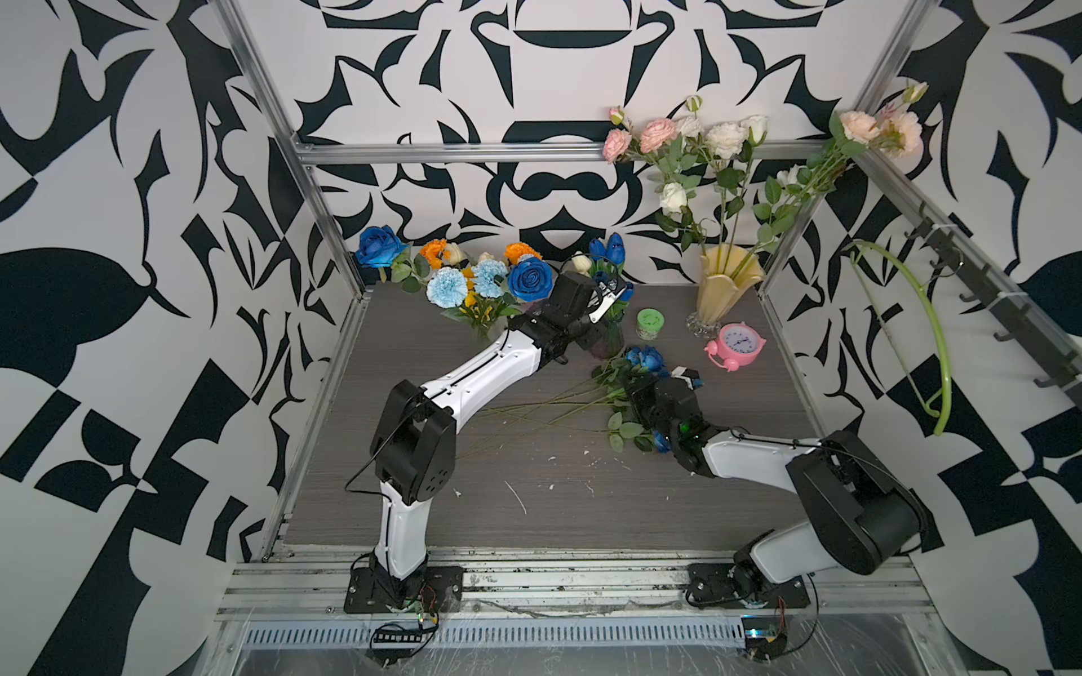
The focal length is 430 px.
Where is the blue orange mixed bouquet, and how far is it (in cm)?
(477, 287), 73.5 cm
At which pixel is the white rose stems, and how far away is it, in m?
(728, 143), 0.871 m
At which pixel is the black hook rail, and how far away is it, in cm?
(1019, 324), 56.4 cm
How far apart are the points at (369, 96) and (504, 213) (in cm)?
38.5
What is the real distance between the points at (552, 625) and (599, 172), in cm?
93.2
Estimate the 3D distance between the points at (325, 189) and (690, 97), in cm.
84.4
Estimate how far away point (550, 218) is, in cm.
110.9
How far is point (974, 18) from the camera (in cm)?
68.1
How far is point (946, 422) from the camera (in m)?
0.682
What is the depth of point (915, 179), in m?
0.782
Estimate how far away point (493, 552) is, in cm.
81.5
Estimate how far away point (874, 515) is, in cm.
45.7
